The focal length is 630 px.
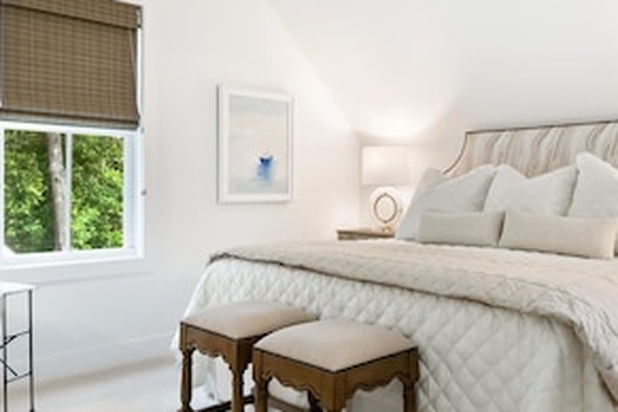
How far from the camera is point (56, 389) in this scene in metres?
3.50

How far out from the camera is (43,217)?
3.80 m

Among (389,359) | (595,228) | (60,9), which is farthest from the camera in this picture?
(60,9)

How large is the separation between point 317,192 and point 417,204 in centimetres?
132

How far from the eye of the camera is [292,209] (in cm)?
498

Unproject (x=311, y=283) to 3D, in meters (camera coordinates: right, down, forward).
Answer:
(0.01, 0.33, 2.69)

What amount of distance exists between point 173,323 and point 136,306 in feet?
0.94

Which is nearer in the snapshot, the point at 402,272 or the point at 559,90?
the point at 402,272

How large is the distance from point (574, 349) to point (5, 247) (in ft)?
10.0

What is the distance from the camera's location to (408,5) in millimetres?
4131

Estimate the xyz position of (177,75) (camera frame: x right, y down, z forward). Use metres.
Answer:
(-0.87, -0.87, 4.21)

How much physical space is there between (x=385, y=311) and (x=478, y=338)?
0.42 meters

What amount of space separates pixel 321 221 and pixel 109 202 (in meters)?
1.80

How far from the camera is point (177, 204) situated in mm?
4235

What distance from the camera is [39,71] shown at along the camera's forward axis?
363 centimetres

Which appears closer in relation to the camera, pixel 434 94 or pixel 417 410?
pixel 417 410

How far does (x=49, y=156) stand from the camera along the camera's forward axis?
3823 mm

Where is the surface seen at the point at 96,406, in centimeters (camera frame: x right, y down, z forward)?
(-106, 100, 323)

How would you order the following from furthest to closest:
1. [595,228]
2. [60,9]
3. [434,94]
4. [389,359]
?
1. [434,94]
2. [60,9]
3. [595,228]
4. [389,359]

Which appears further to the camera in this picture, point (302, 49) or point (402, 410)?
point (302, 49)

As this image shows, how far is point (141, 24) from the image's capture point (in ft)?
13.2

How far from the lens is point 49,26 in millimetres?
3657

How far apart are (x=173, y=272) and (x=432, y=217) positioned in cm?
176
